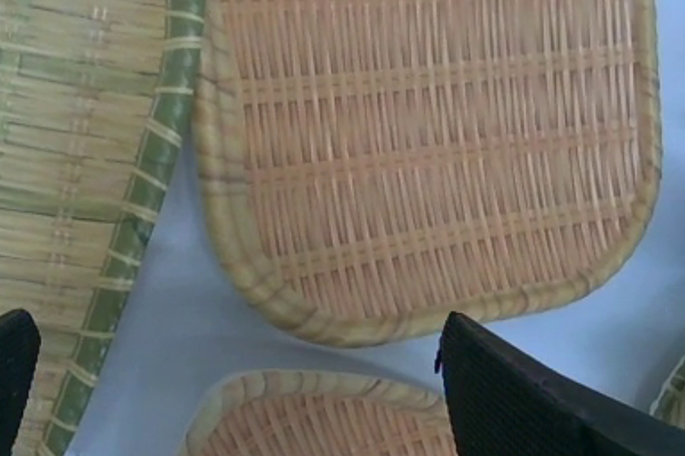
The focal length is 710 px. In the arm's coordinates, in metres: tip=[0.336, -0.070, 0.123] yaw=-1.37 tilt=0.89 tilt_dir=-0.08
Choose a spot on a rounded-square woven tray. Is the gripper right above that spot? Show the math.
Rounded-square woven tray: at (428, 122)
Going straight down, the gripper lands at: (147, 278)
Offset right in the picture ≈ 0.106 m
Offset up in the picture ≈ 0.060 m
Picture right, in the arm's axes = (cos(yaw), sin(yaw)) = (cos(-1.37), sin(-1.37)) = (0.199, -0.980)
Picture up, in the arm's axes = (-sin(yaw), cos(yaw)) = (0.980, 0.199)
Move = offset right × picture right + offset up × picture up = 0.106 × (0.199, -0.980) + 0.060 × (0.980, 0.199) = (0.080, -0.092) m
Target = tip + move = (0.336, -0.070) + (0.080, -0.092) = (0.416, -0.162) m
Distance to move = √(0.080² + (-0.092)²) = 0.122 m
Lined up (within 0.02 m)? 0.122 ≥ 0.02, so no
